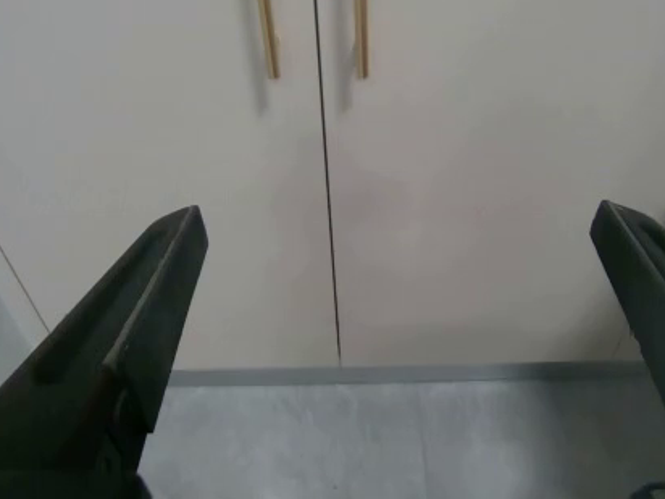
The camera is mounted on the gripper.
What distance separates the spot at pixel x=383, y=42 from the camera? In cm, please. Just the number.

48.2

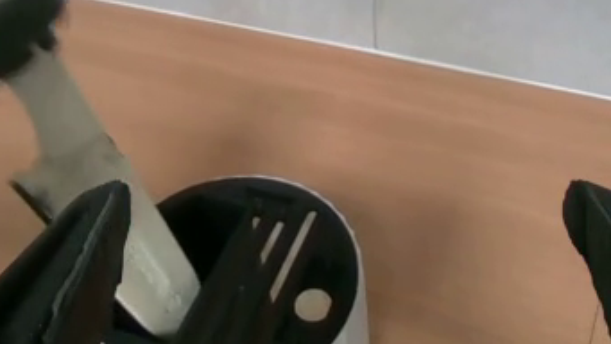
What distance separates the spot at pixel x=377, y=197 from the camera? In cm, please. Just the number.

60.8

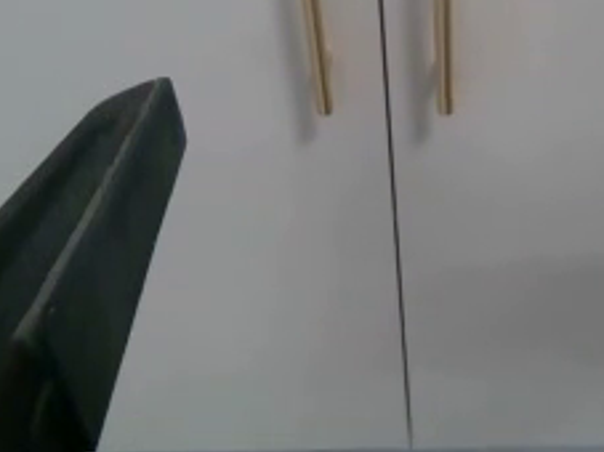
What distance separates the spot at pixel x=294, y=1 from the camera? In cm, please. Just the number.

54.8

